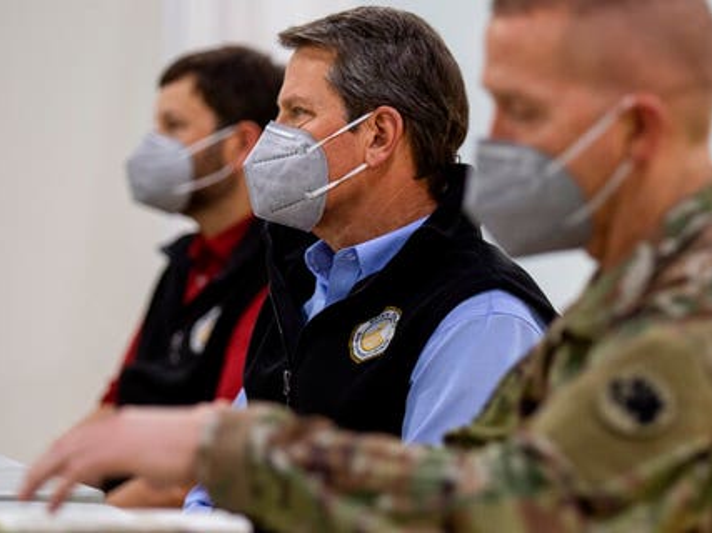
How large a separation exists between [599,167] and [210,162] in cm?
382

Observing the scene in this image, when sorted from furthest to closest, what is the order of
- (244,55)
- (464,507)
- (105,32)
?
(105,32) → (244,55) → (464,507)

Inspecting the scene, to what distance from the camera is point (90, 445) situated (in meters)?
2.13

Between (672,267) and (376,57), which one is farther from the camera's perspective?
(376,57)

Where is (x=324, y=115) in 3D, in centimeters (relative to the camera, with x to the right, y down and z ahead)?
(-5, -22, 395)

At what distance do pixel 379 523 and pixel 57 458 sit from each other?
308 mm

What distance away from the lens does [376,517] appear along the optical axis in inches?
78.6

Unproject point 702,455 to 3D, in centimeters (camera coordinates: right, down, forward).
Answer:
(25, 14, 198)

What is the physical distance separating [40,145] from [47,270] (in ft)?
1.36

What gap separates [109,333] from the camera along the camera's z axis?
9116 mm

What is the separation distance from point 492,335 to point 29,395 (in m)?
5.71

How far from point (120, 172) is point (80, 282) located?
39 centimetres

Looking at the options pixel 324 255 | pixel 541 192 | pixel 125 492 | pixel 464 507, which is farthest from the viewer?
pixel 125 492

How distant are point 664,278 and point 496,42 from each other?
1.12ft

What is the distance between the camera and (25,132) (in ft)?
29.2

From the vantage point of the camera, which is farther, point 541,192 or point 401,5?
point 401,5

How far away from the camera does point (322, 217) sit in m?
3.98

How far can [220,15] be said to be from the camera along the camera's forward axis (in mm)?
7733

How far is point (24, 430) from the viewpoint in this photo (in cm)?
908

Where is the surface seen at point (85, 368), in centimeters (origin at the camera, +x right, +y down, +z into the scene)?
(-91, 34, 910)

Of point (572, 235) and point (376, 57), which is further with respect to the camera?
point (376, 57)

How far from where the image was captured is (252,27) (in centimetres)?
753

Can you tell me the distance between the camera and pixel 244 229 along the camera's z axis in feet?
19.4
